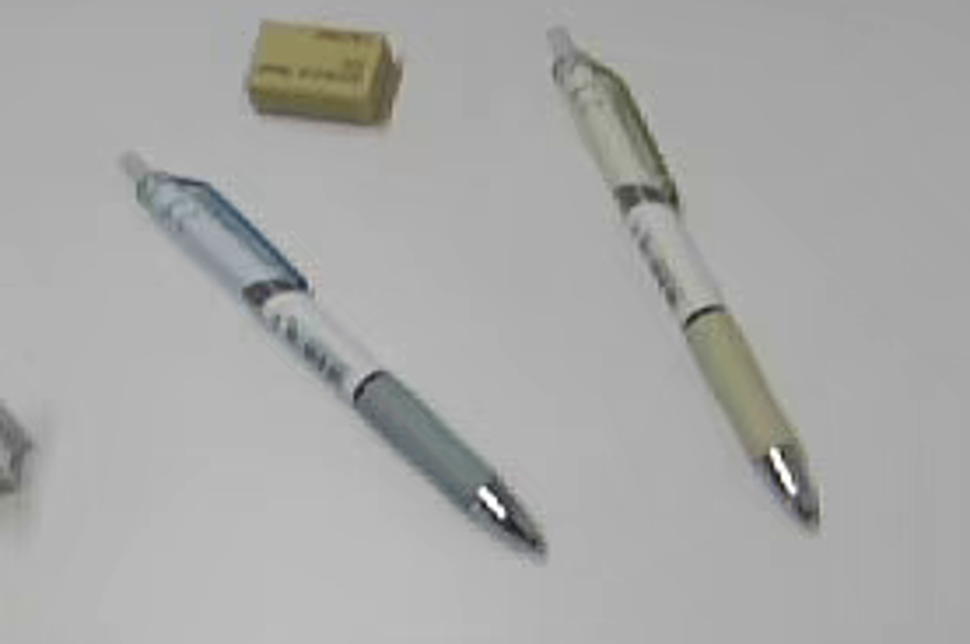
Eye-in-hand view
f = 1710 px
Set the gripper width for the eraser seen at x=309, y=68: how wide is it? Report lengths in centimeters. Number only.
2.2

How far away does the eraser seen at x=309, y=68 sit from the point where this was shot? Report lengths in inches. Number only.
16.5

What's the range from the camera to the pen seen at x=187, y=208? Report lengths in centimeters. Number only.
40.7

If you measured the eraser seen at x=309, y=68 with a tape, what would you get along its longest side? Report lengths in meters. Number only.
0.036

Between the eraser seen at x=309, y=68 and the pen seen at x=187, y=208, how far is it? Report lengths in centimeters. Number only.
4.7

